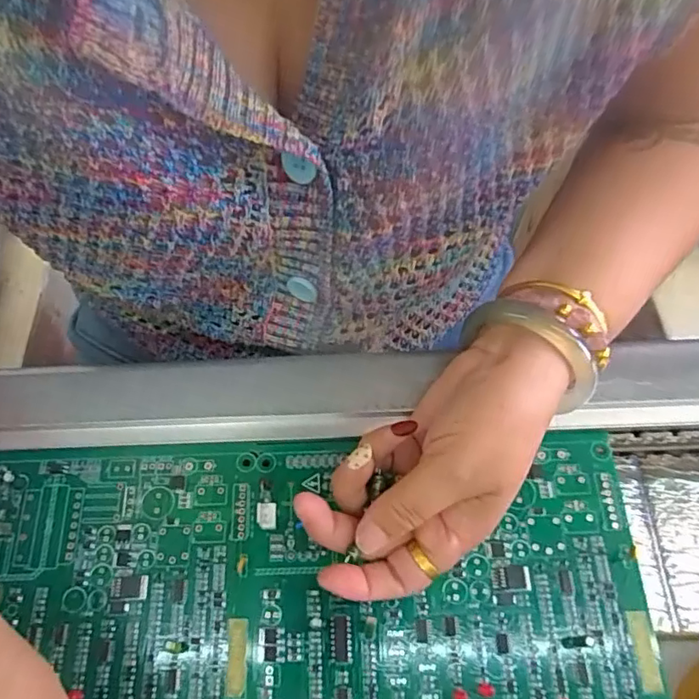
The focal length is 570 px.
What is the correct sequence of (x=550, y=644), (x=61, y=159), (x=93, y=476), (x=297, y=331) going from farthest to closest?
(x=297, y=331), (x=93, y=476), (x=550, y=644), (x=61, y=159)

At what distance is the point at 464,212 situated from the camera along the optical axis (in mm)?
285

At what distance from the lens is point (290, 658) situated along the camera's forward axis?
0.241 meters

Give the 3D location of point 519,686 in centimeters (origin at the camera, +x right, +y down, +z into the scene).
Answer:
(7.3, 14.7, 23.7)

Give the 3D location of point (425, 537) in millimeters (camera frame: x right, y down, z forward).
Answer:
(32, 81, 239)

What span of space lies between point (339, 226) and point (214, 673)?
8.20 inches

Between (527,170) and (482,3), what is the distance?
79mm

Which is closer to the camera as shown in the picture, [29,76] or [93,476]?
[29,76]

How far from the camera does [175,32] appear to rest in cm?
20.6

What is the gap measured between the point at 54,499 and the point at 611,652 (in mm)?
275

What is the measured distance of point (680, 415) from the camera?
11.72 inches

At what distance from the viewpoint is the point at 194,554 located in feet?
0.867

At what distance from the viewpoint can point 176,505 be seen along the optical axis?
276mm

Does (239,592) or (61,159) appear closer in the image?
(61,159)

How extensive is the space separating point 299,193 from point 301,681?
0.706 ft

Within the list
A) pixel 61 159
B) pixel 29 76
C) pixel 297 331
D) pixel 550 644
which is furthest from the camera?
pixel 297 331

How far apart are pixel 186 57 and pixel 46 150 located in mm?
64

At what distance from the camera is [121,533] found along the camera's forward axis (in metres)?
0.268

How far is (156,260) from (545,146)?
0.183m

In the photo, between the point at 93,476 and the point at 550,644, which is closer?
the point at 550,644

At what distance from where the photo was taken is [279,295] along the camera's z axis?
312 millimetres

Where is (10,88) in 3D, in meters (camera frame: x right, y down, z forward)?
(-0.117, -0.088, 0.199)

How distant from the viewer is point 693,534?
362 mm
